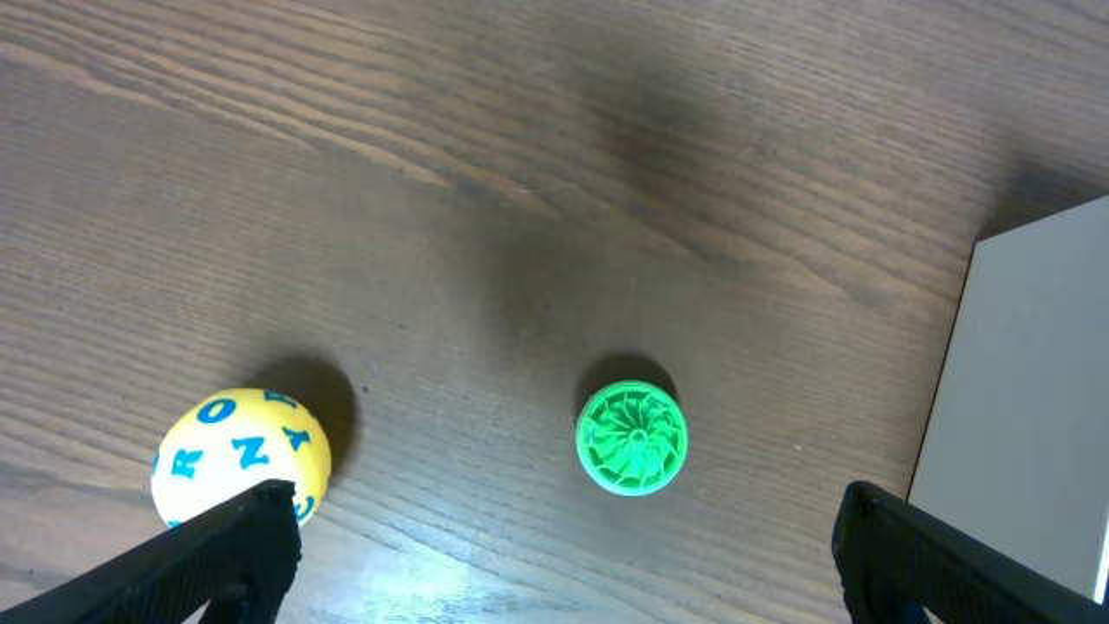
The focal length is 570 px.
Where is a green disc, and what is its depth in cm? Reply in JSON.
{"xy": [631, 435], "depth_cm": 25.5}
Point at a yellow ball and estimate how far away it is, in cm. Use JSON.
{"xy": [241, 455], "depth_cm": 21.2}
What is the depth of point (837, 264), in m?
0.30
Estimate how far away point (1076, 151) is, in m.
0.32
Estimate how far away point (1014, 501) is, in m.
0.22
